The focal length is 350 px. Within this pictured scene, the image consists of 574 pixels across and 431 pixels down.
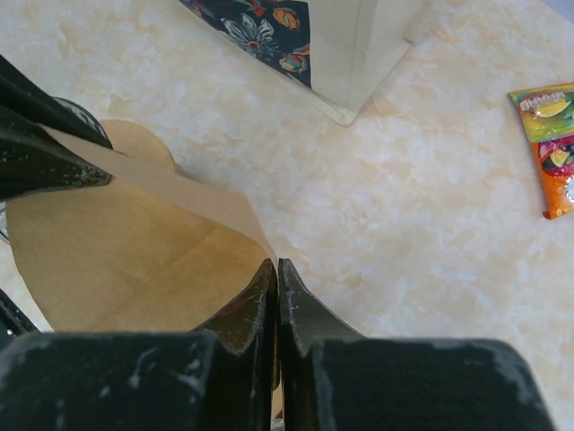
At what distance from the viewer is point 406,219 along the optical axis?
39.9 cm

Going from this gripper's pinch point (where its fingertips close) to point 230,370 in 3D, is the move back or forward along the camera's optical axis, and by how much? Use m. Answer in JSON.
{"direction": "back", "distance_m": 0.110}

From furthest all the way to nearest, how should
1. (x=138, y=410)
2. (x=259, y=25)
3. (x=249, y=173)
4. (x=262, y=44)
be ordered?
(x=249, y=173), (x=262, y=44), (x=259, y=25), (x=138, y=410)

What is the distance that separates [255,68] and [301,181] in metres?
0.156

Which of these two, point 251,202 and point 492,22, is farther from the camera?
point 492,22

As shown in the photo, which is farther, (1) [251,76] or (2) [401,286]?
(1) [251,76]

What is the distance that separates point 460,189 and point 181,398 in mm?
431

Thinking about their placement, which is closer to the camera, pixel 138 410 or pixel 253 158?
pixel 138 410

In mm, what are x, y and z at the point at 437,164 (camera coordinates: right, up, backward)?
(176, 63, -409)

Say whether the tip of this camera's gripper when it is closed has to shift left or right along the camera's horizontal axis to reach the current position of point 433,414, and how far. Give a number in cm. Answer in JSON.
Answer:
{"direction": "right", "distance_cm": 1.6}

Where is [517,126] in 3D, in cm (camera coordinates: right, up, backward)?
(27.5, 11.0, -41.4)

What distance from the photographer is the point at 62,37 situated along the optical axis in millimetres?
447

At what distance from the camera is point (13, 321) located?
1.277 ft

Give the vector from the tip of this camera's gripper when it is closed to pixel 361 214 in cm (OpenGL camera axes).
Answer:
(8.9, 2.5, -25.3)

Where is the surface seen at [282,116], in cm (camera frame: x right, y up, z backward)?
(-0.6, 12.3, -42.3)

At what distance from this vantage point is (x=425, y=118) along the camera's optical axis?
41.9 cm

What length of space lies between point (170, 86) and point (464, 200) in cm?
37.7

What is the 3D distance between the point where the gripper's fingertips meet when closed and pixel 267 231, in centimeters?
25.2

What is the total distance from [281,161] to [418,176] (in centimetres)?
16.1

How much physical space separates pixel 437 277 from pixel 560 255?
0.141 meters

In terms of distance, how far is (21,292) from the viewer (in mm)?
394

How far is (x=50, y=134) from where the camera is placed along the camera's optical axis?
0.122 metres

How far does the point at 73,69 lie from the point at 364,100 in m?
0.366

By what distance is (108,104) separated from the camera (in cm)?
43.1

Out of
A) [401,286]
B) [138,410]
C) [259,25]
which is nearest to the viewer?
[138,410]

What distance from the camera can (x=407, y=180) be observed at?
1.334 ft

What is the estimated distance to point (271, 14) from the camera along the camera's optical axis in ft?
1.017
